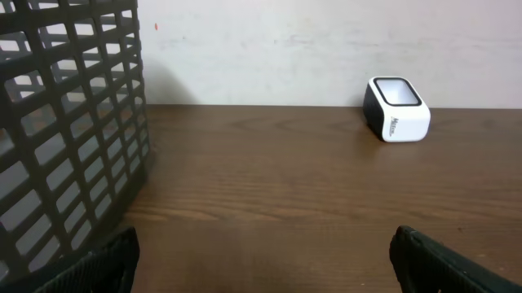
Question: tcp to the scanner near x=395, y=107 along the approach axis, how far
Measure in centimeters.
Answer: That'd be 37.5 centimeters.

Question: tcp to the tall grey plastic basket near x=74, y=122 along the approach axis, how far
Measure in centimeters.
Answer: That'd be 14.1 centimeters.

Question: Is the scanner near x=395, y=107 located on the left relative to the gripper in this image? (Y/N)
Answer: N

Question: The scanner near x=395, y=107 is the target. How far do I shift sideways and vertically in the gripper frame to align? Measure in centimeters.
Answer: Move the gripper 23.3 centimeters right and 6.9 centimeters down.

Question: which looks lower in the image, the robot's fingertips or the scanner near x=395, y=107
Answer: In the image, the robot's fingertips appear lower than the scanner near x=395, y=107.

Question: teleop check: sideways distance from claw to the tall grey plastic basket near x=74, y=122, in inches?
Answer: 6.4 inches left, roughly.

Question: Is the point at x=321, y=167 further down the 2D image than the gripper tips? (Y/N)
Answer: N.

